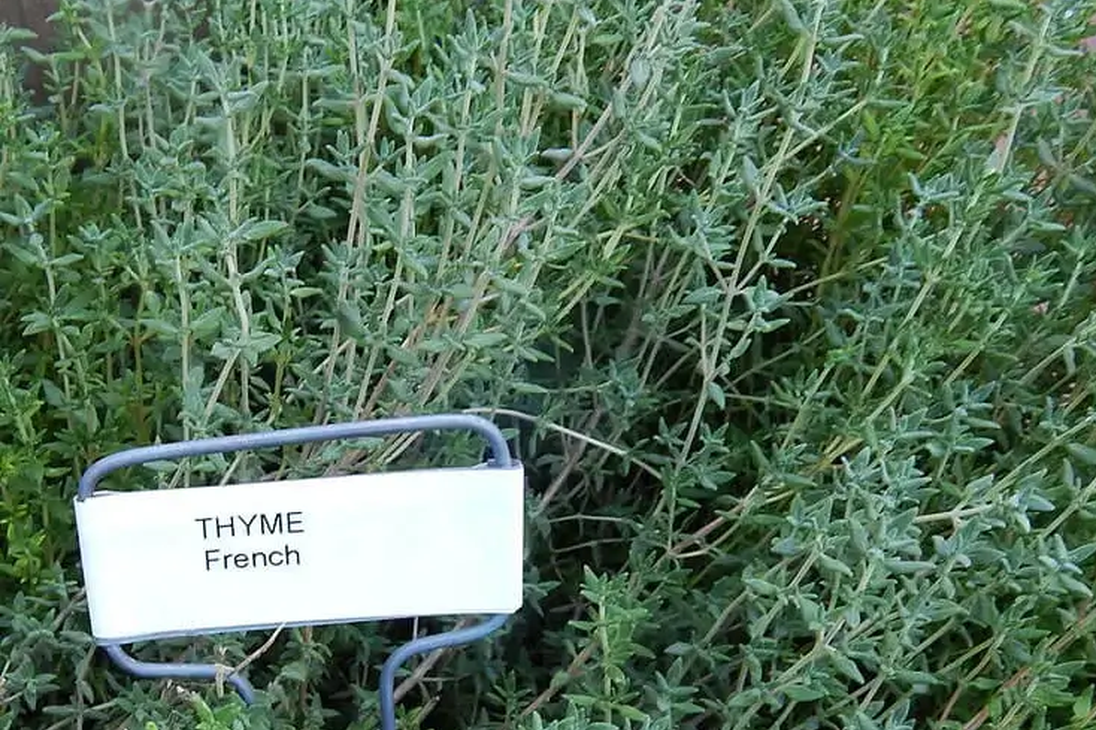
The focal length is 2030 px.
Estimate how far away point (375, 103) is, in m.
0.427
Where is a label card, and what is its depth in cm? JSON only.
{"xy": [303, 550], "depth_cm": 41.3}
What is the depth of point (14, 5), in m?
0.543
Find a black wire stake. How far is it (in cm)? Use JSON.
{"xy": [239, 678], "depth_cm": 41.7}
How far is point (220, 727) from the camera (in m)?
0.394
